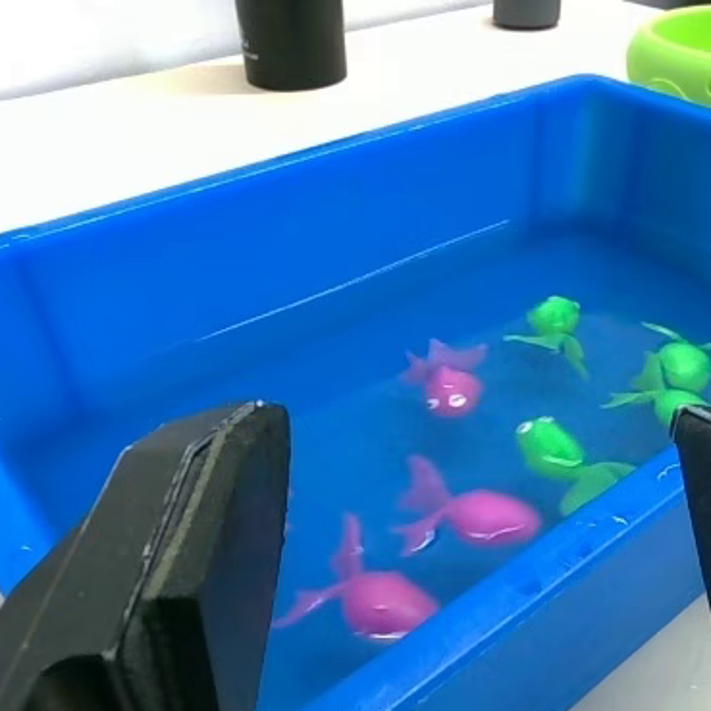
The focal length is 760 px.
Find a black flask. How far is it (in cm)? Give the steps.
Location: (289, 39)
Edges: (242, 47), (344, 41)
Apparent span = √((344 - 242)² + (47 - 41)²) = 102 px
Real span ≈ 8.1 cm
Depth = focal length · real span / apparent span = 760 · 8.1 / 102 = 60.4 cm
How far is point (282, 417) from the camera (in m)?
0.095
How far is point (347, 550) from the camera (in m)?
0.208
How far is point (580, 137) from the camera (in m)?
0.332
